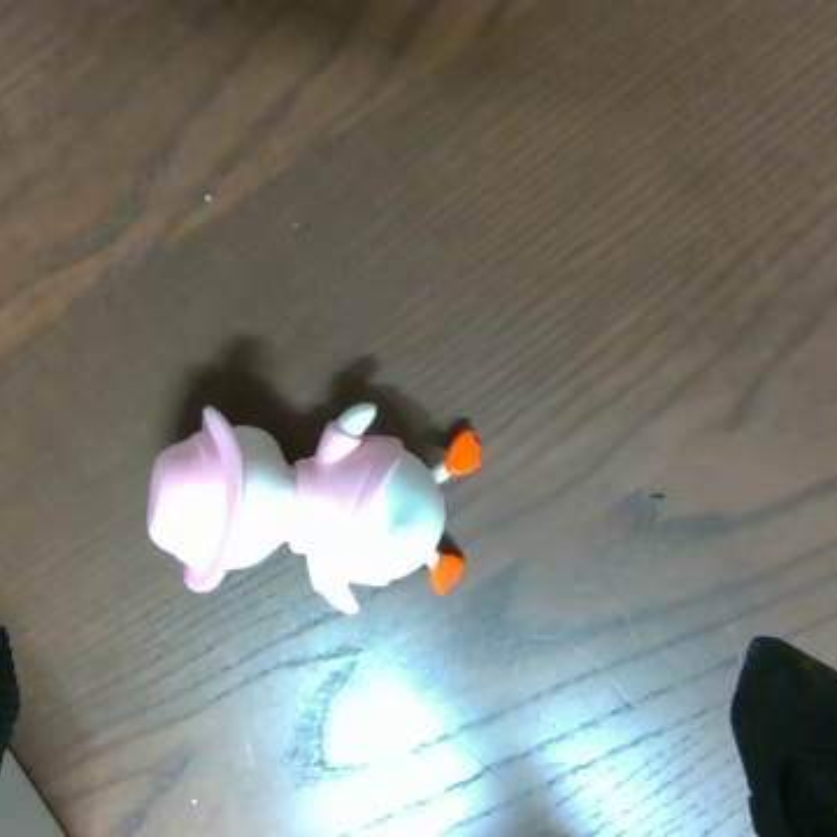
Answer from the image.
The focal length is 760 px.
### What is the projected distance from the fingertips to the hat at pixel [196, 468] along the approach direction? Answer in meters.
0.154 m

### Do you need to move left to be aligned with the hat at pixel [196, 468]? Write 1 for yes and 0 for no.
1

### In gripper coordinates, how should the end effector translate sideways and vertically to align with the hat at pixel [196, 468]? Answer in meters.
left: 0.058 m, down: 0.052 m

